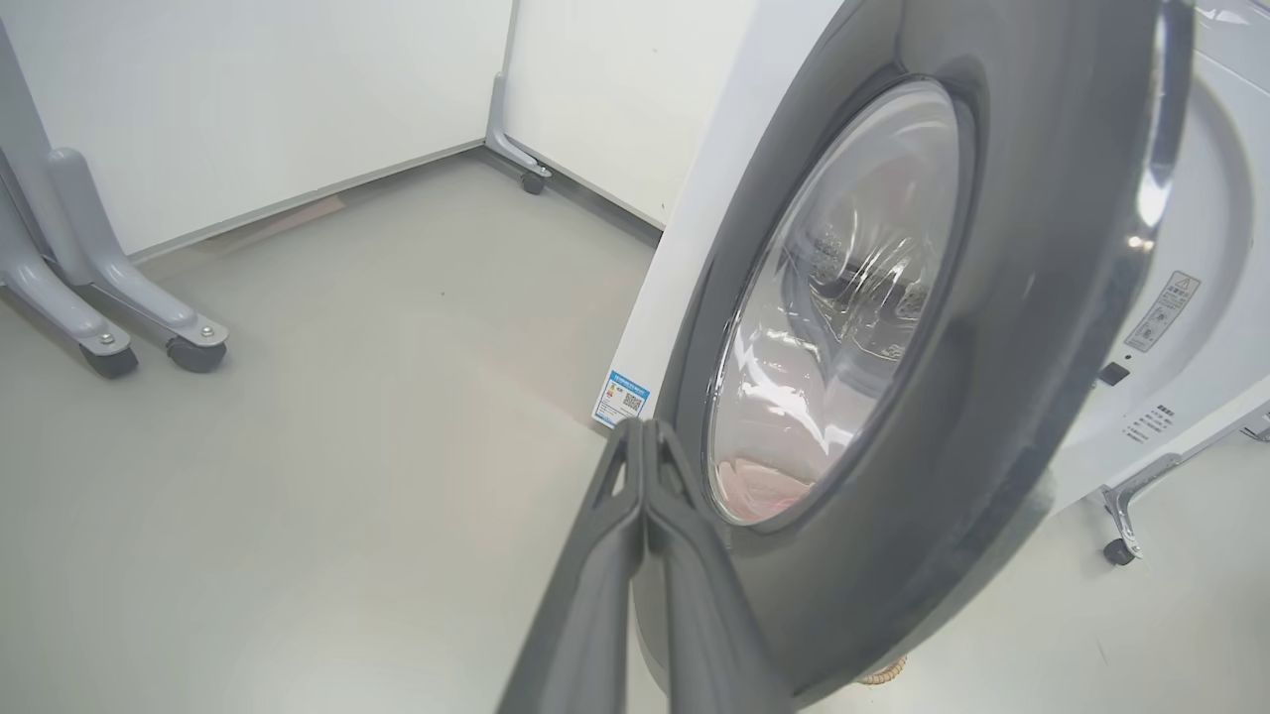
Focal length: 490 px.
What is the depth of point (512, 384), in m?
0.76
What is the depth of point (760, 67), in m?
0.41
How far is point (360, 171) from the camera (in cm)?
94.7
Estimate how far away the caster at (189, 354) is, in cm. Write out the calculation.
Actual size ≈ 6.6 cm
Endpoints: (167, 351), (221, 359)
Apparent size = √((221 - 167)² + (359 - 351)²) = 55 px
Distance = focal length × actual size / apparent size = 490 × 6.6 / 55 = 58.8 cm
